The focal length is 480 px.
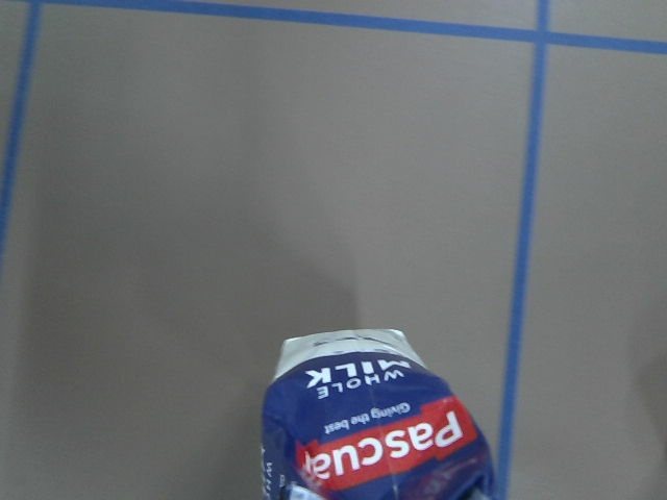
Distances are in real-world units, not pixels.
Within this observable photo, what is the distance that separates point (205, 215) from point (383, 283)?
14.5 cm

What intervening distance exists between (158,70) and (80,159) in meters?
0.092

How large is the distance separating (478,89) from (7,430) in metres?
0.444

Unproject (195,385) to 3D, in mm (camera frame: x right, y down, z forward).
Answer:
(-104, 100, 365)

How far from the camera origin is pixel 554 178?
37.3 cm

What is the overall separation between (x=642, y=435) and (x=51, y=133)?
50.7 cm

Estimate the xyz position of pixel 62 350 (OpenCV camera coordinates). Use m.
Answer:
(-0.206, 0.074, 0.366)

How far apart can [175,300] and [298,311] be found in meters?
0.094

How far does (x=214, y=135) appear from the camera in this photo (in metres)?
0.375

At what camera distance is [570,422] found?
364 millimetres

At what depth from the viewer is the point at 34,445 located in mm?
362

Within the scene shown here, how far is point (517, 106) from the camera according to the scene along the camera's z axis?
1.233ft

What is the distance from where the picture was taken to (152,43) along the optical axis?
378 millimetres

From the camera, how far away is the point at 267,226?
0.371 metres

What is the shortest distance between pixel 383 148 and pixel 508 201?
0.104 m

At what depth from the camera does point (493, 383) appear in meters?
0.365

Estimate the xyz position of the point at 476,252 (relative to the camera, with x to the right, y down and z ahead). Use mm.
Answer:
(109, 0, 370)

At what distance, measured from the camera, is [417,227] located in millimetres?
371
